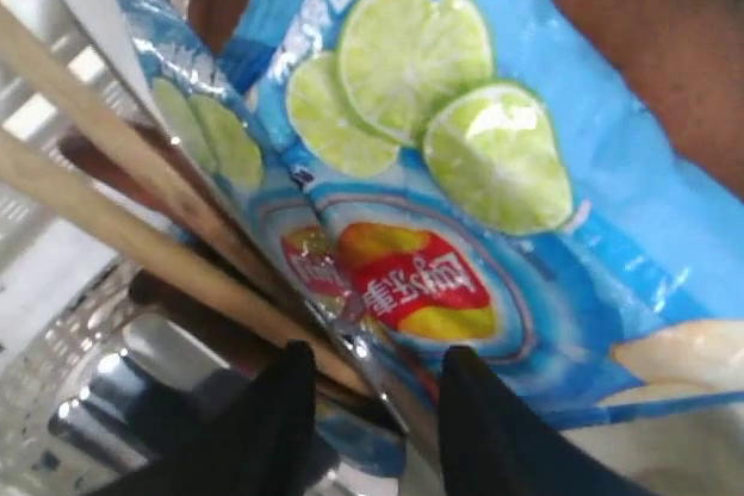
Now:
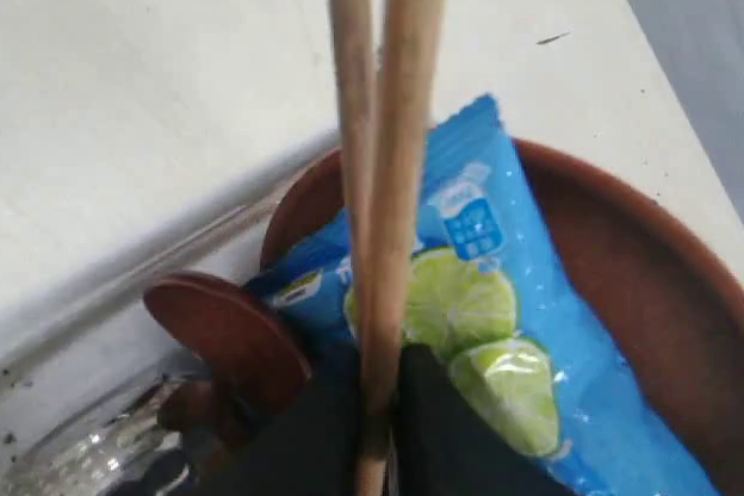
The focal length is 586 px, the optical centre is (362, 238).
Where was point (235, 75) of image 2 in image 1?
out of view
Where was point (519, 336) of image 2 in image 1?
[500, 80]
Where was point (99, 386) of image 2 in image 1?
[81, 279]
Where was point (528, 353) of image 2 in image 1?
[517, 102]
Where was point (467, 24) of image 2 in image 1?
out of view
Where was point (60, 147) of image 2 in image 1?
out of view
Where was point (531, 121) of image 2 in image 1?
out of view
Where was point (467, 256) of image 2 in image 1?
out of view
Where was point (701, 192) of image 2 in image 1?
out of view
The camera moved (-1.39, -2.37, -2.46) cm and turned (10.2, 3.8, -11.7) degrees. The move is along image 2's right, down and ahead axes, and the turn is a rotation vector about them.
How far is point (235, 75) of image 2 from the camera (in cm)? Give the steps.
In image 1: out of view, so can't triangulate
Estimated depth ≈ 22.5 cm
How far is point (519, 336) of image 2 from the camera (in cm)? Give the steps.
In image 1: (500, 80)
Lens distortion: small
With the camera's turn undone = (500, 80) rotated by (-10.2, -3.8, 11.7) degrees = (474, 214)
Shift in y = 214 − 336 = -122 px
Pixels from centre = 214 − 238 = -24 px
Depth = (focal length × move down − pixels from centre × move ahead) / shift = (586 × (-2.37) − (-24) × (-2.46)) / (-122) = (-1388.82 − 59.04) / (-122) = -1447.86 / (-122) = 11.9 cm
